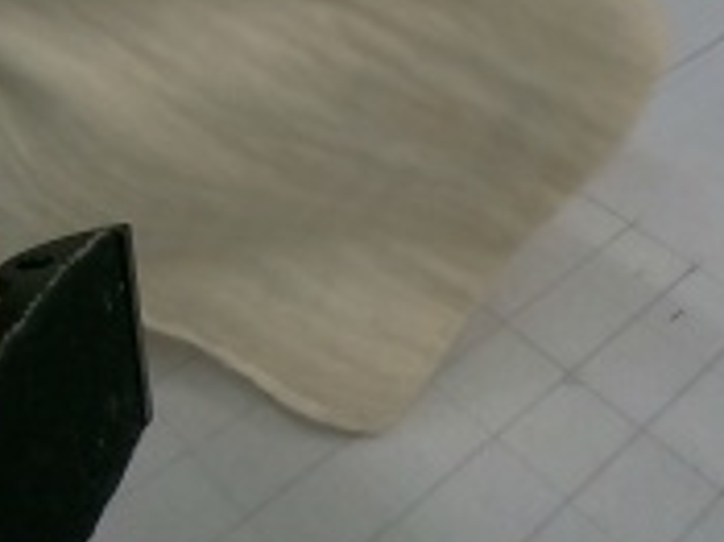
The distance from the camera to point <680, 242> comes out to 9 inches.
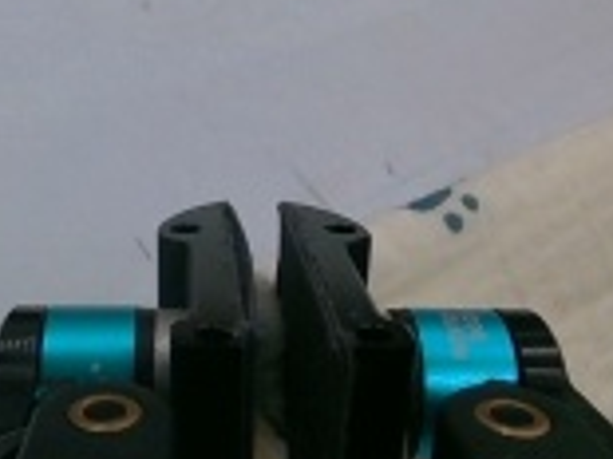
The distance from the camera to point <306, 13> comes out to 9 inches.
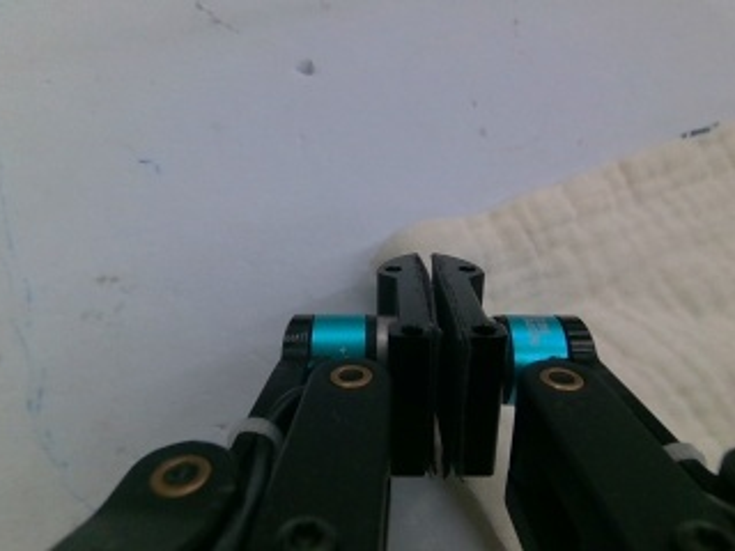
The distance from the camera to point <678, 219> comes out to 6 inches.
